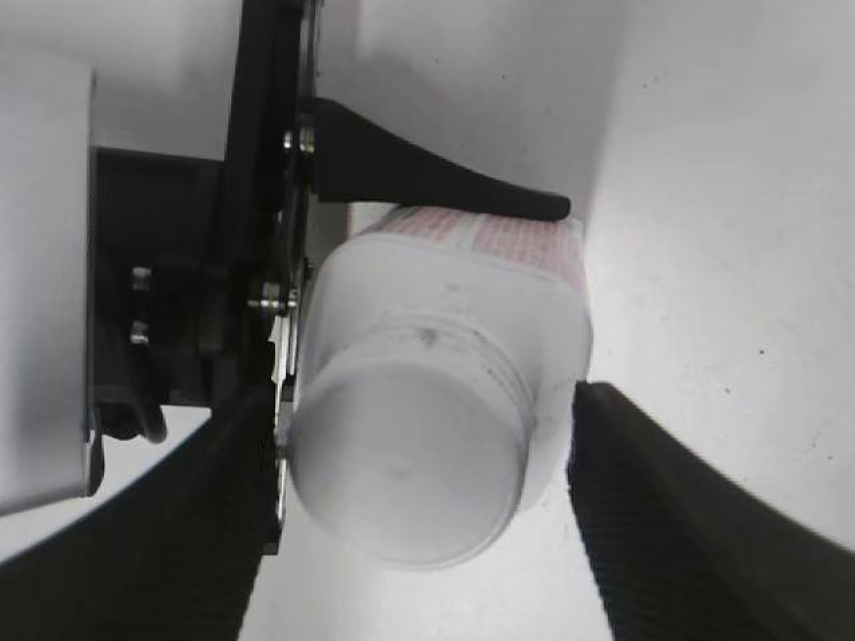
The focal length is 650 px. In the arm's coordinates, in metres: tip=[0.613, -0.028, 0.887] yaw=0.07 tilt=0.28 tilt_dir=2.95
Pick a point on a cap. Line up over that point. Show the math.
Cap: pixel (408, 461)
Spot straight below the gripper: (424, 433)
Error right in the picture: about 0.002 m
Error up in the picture: about 0.007 m, after correcting for the viewing angle (in raw pixels, the point is below the landing spot)
Picture right, in the arm's axes = (cos(yaw), sin(yaw)) = (cos(0.07), sin(0.07)) = (0.998, 0.070)
Picture up, in the arm's axes = (-sin(yaw), cos(yaw)) = (-0.070, 0.998)
Move = error right * picture right + error up * picture up = 0.002 * (0.998, 0.070) + 0.007 * (-0.070, 0.998) = (0.002, 0.007) m
Goal = tip + move = (0.613, -0.028) + (0.002, 0.007) = (0.615, -0.021) m
Distance to move = sqrt(0.002^2 + 0.007^2) = 0.007 m
Lined up before moving (within 0.02 m)? 0.007 < 0.02, so yes
